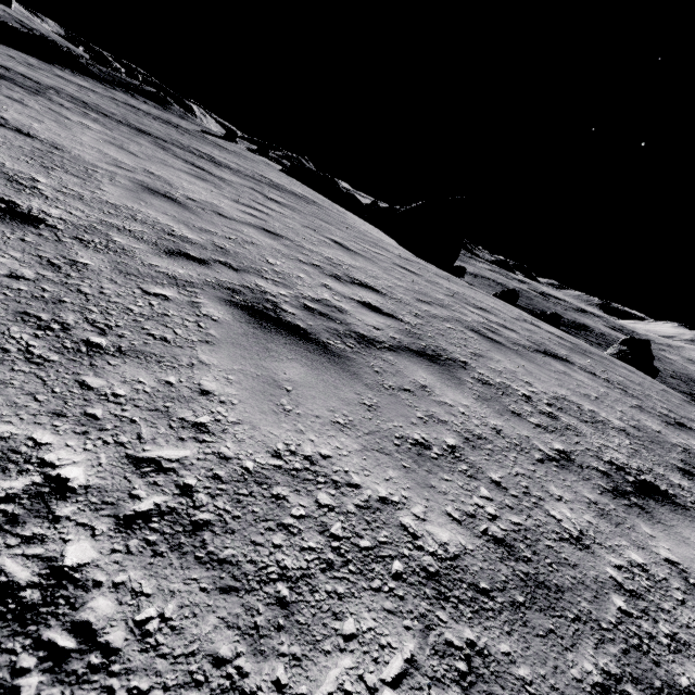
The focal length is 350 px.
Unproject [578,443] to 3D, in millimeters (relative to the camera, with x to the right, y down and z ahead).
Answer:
(2198, 916, 3311)

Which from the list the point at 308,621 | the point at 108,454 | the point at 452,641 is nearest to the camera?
the point at 308,621

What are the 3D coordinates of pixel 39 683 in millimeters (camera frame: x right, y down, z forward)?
(-684, 747, 772)

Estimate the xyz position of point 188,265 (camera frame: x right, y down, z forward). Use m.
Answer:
(-1.52, -0.78, 3.32)

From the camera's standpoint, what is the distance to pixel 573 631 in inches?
57.5

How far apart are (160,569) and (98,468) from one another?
45 cm

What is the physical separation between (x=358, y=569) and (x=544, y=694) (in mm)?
732

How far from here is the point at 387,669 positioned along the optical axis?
1065mm

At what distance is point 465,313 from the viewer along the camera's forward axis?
6988 mm

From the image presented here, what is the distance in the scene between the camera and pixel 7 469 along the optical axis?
1126 millimetres

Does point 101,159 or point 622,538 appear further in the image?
point 101,159

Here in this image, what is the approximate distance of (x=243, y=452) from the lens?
5.21ft

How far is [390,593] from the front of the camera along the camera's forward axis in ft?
4.21

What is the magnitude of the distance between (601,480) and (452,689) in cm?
244

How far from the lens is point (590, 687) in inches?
50.2

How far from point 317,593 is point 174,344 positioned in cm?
157

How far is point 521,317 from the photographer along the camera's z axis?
33.1ft

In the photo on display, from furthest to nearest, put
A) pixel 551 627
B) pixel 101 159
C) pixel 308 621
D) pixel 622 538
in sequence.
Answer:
pixel 101 159, pixel 622 538, pixel 551 627, pixel 308 621

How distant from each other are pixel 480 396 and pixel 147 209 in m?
4.60

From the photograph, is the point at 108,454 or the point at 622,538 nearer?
the point at 108,454

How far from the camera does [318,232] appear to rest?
28.7 ft

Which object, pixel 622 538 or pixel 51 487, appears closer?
pixel 51 487

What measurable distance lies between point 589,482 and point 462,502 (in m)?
1.50
